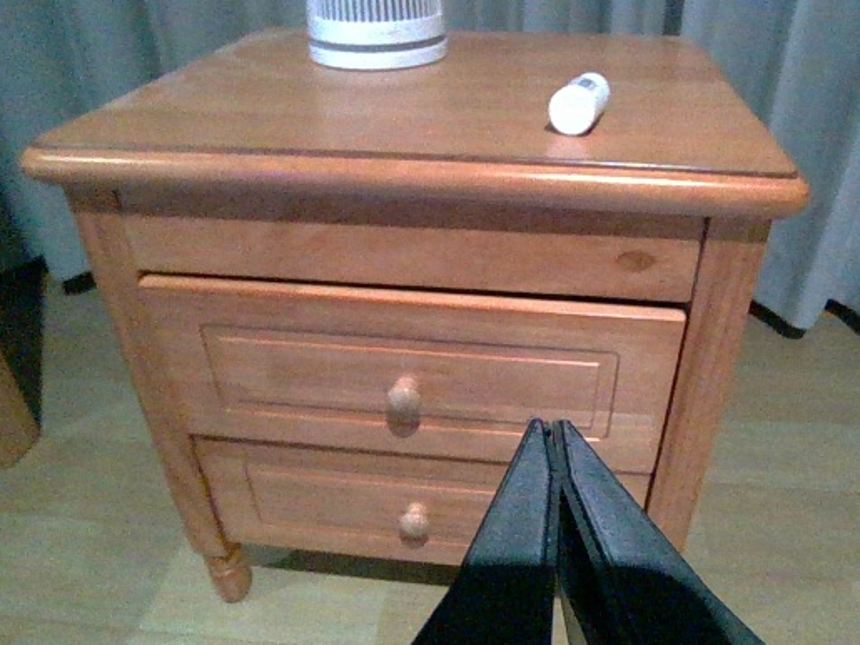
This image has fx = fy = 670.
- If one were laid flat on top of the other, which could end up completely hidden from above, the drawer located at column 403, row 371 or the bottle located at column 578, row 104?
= the bottle
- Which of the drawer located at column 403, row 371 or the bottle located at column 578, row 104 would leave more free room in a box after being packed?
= the bottle
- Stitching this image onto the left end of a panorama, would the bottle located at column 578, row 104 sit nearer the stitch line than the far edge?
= yes
